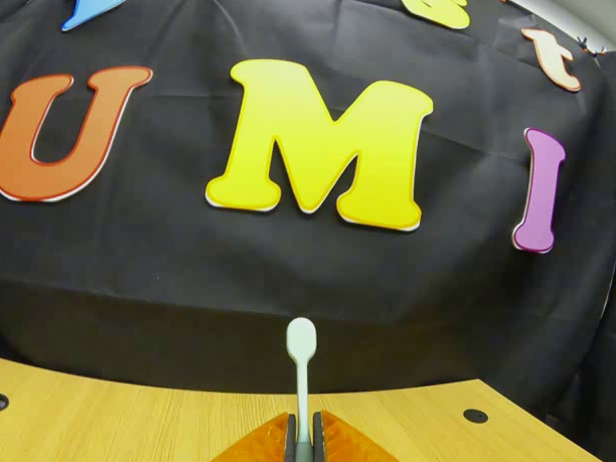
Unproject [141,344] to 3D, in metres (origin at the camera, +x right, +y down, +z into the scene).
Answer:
(-0.264, 0.191, 0.426)

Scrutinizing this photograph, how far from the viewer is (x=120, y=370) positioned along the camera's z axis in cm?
41.7

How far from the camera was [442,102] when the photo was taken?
1.784 ft

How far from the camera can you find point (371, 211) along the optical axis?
50.9 centimetres

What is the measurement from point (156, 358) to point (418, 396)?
0.491 meters

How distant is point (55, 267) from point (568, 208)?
102.0 cm

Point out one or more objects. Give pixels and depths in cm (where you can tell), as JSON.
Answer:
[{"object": "wooden desktop", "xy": [70, 441], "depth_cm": 23.9}, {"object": "pale toothbrush", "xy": [301, 360]}]

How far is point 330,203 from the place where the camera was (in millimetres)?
500

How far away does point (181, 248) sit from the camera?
44.3 centimetres

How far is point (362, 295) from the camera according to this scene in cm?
50.3

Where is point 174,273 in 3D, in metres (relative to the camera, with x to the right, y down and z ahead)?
(-0.195, 0.064, 0.438)

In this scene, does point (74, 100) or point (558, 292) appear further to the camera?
point (558, 292)

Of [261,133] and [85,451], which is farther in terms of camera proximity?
[261,133]

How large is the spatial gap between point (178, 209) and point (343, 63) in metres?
0.404

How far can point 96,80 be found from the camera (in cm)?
42.7

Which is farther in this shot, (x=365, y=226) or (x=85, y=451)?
(x=365, y=226)

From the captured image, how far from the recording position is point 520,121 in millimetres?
573

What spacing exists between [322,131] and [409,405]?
0.563 m
